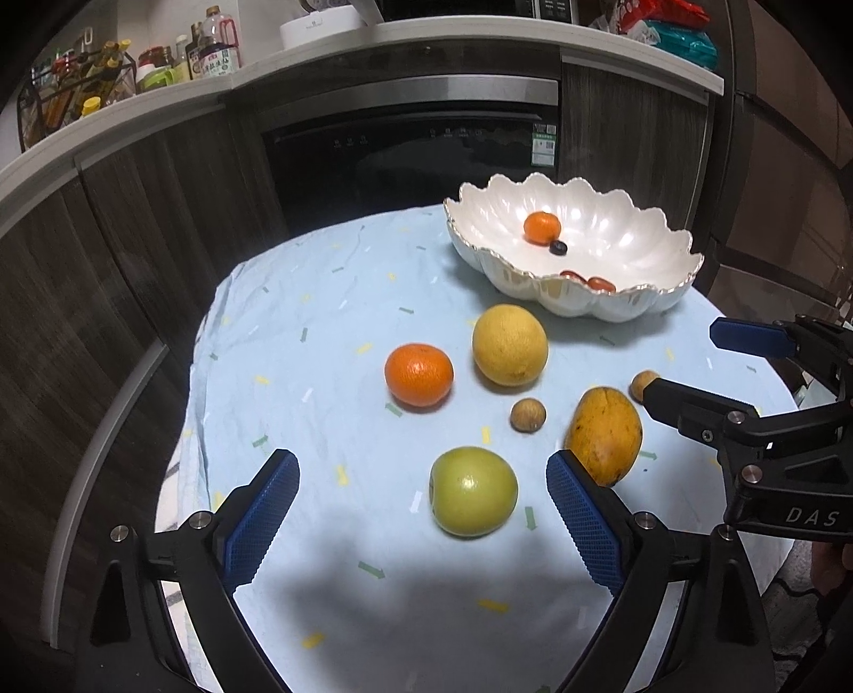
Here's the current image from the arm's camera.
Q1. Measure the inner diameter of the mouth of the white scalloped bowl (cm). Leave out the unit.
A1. 27.3

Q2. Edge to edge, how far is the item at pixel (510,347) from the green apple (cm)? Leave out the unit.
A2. 6.5

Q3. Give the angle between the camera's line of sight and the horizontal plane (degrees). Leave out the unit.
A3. 45

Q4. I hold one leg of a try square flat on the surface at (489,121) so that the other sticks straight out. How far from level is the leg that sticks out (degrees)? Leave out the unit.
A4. 2

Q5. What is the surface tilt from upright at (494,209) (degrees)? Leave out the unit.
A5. 46

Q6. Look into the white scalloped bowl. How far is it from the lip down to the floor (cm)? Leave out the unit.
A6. 6.1

